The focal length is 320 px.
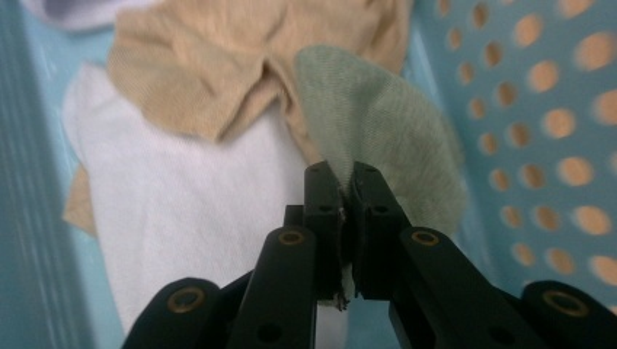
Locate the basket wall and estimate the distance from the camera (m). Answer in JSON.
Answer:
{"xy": [540, 109], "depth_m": 0.099}

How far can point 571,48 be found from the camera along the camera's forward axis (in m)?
0.085

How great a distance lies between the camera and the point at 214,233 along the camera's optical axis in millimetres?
113

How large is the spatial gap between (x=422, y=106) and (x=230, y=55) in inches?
2.97

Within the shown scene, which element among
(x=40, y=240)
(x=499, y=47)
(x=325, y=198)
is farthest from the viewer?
(x=40, y=240)

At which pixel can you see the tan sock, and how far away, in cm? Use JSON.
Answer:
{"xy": [220, 66], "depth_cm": 12.0}

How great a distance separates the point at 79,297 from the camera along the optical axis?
0.129 metres

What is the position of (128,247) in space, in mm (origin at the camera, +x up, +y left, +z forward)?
(-26, 62, 109)

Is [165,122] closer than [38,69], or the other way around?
[165,122]

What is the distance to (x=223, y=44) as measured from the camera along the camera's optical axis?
12.9cm

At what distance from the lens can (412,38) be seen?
0.482 feet

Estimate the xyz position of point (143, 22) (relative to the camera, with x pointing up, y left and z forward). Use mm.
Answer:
(62, 67, 128)

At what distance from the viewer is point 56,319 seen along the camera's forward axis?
126 millimetres

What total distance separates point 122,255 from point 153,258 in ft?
0.035

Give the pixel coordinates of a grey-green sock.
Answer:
[386, 131]

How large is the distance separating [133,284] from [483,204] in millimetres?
141

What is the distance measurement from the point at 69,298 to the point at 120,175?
0.060m

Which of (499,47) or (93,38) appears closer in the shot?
(499,47)

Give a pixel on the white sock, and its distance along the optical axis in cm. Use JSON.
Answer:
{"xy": [189, 197], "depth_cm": 11.3}

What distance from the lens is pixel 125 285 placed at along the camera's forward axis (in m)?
0.107

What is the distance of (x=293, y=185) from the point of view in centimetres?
12.4
